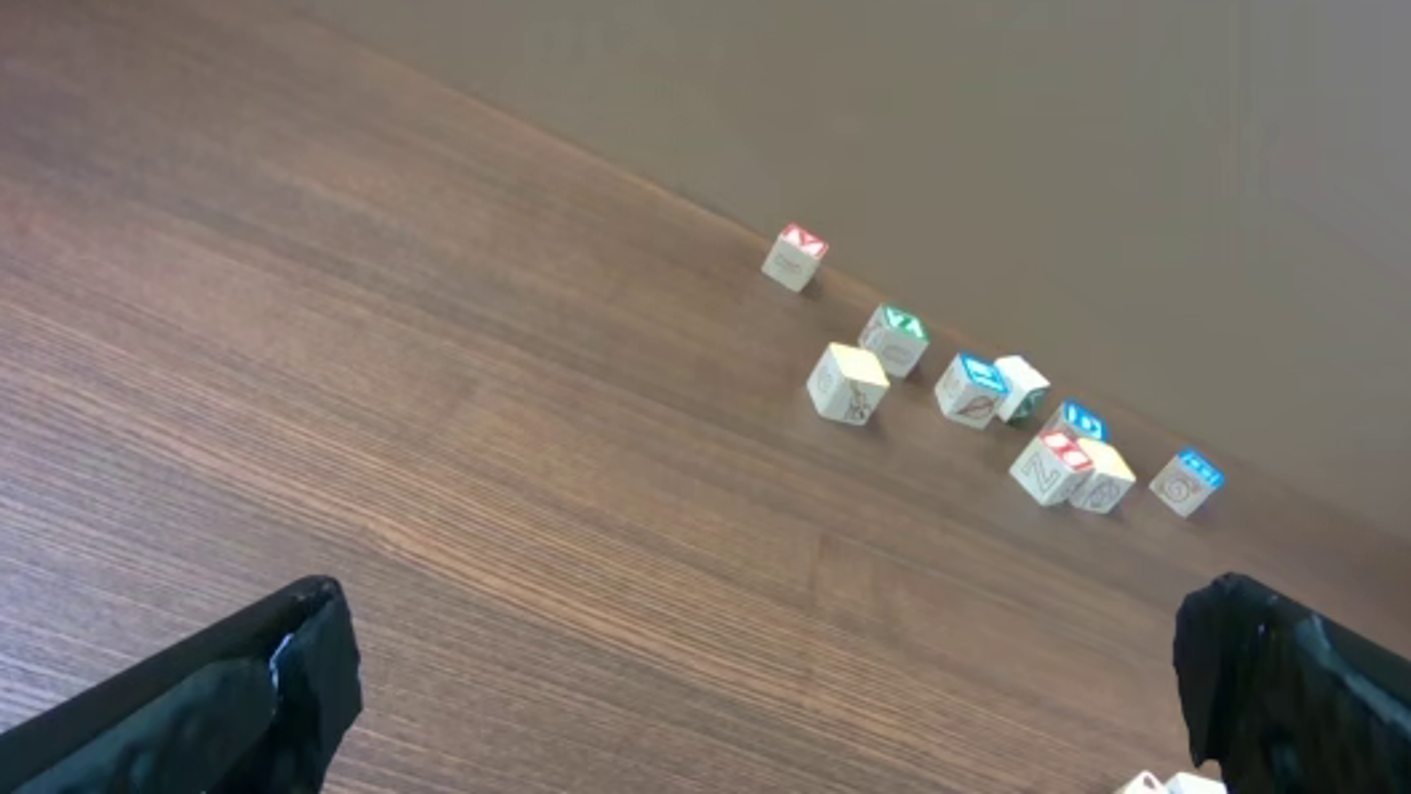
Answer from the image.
What gripper opening do I need for the animal cube at (848, 380)? (Unit: centimeters) Format: JSON

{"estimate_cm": 3.6}

I need the actual distance from the animal cube at (848, 380) to the airplane cube at (800, 247), not the on-screen one. (Unit: centimeters) Format: JSON

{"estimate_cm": 13.5}

What is the distance between the camera and the airplane cube at (800, 247)? (Unit: centimeters) Format: JSON

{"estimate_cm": 56.5}

